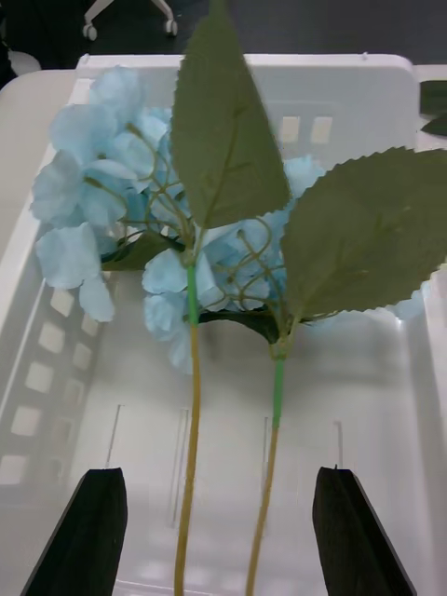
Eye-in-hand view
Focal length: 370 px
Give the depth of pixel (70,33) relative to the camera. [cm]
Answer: 181.4
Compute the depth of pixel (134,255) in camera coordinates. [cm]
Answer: 24.8
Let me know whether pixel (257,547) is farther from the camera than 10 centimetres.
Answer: yes
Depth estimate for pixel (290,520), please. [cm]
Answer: 23.3
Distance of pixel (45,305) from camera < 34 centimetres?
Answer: yes
